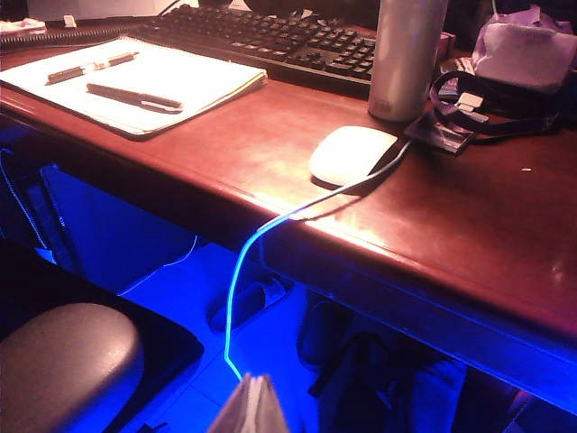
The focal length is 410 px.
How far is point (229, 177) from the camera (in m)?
0.37
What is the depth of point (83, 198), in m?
0.98
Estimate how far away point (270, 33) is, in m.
0.64
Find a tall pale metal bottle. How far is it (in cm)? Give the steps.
Pixel: (406, 59)
Endpoints: (374, 55), (435, 63)
Size in pixels = √((435 - 374)² + (63 - 55)²) = 62 px
Physical size ≈ 6.5 cm
Distance = focal length · physical size / size in pixels = 410 · 6.5 / 62 = 43.0 cm
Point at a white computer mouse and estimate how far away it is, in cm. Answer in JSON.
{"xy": [352, 156], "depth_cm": 37.8}
